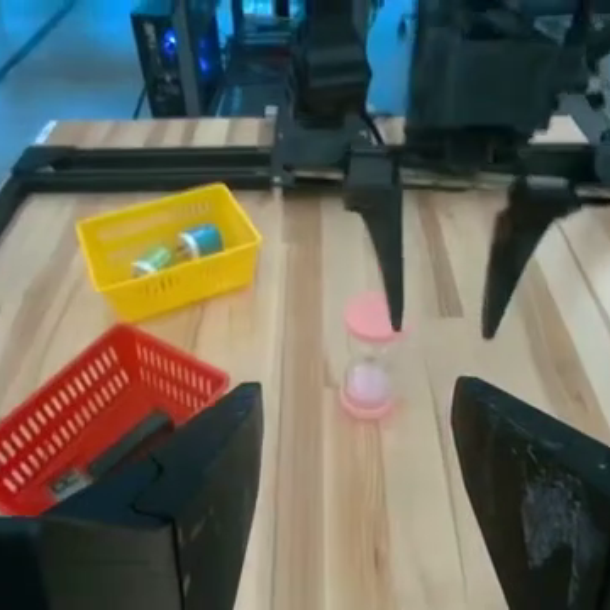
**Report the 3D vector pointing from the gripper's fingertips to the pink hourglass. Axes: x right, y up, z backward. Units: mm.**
[32, -49, -310]

